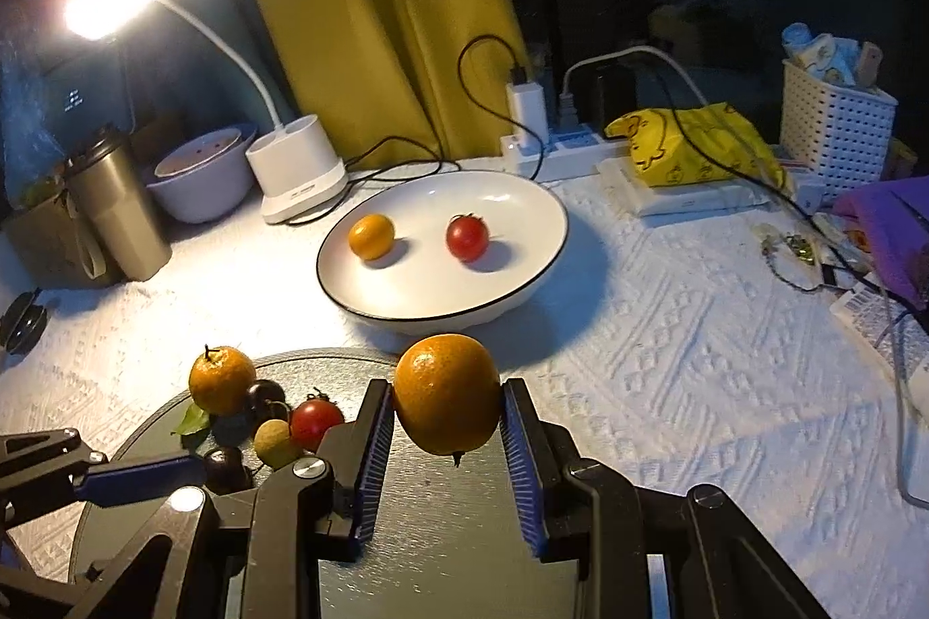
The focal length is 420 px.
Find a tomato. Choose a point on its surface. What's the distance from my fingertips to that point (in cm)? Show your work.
Where the fingertips would meet: at (450, 396), depth ≈ 12.9 cm
Tomato: at (468, 237), depth ≈ 27.8 cm
Ahead = object depth − fingertip depth = 27.8 − 12.9 = 14.9 cm
Right of the fingertips ≈ 1.3 cm
Down from the fingertips ≈ -6.6 cm
Straight-line distance = √(ahead² + right² + down²) = √(14.9² + 1.3² + (-6.6)²) = 16.3 cm
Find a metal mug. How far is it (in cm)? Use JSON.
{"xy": [114, 207], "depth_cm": 31.6}
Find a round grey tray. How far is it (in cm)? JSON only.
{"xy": [437, 601], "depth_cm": 13.1}
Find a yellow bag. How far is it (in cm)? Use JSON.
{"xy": [670, 154], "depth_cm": 27.1}
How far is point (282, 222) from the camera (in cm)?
41.1
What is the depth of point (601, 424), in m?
0.18
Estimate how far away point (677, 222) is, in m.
0.29
